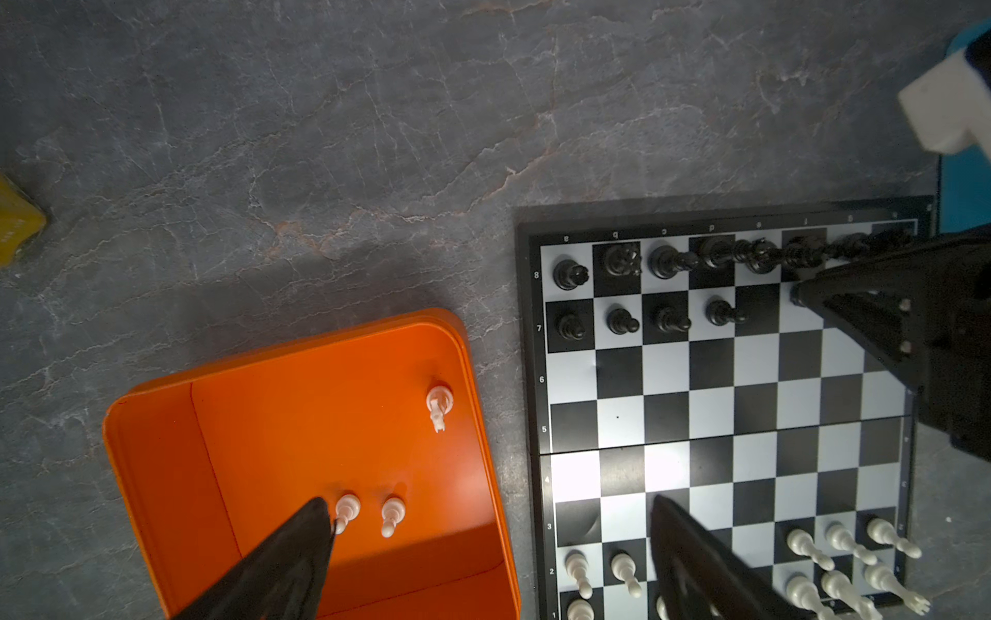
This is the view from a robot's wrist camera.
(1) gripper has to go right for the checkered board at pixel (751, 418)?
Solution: Yep.
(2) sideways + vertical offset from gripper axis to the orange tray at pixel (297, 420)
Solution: Left by 128 mm; down by 75 mm.
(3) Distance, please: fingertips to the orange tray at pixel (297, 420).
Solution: Roughly 190 mm.
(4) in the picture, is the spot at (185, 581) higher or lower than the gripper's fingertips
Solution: Lower.
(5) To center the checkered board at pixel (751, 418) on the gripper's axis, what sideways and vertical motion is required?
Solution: Right by 181 mm; down by 78 mm.
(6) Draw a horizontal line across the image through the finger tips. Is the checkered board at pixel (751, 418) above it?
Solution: Yep.
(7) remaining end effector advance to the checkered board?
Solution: Roughly 120 mm.
